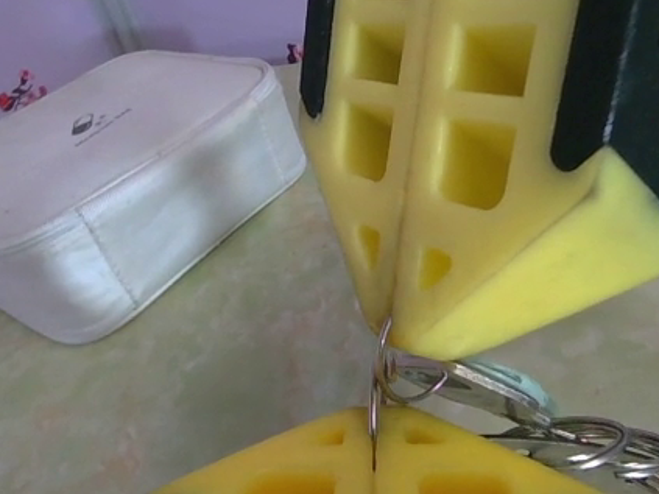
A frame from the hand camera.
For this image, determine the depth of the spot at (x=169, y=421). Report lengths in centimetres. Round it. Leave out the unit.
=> 36
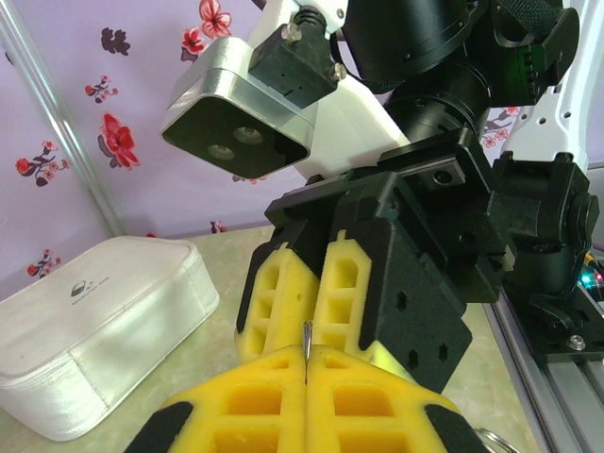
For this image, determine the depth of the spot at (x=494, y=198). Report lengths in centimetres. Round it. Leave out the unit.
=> 13
